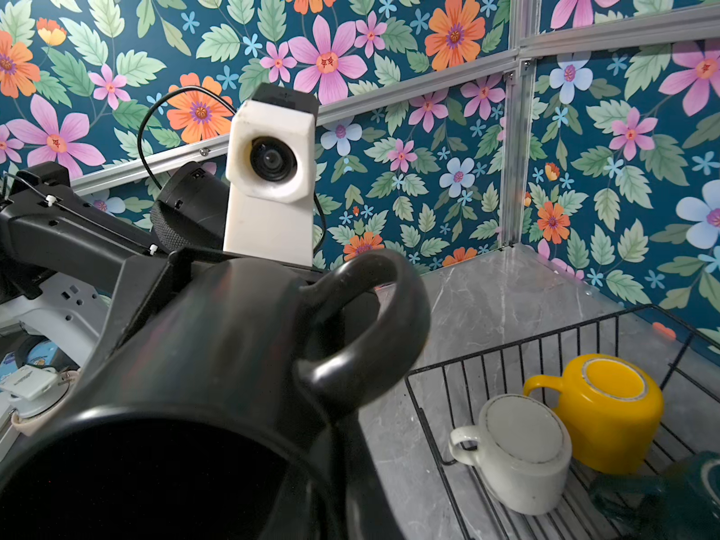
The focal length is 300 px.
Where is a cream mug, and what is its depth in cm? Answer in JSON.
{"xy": [518, 453], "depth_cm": 29.7}
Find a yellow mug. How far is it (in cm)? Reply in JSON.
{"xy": [607, 421], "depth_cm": 30.1}
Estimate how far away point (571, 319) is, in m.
0.538
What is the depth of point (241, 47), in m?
0.539
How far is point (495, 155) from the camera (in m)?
0.710
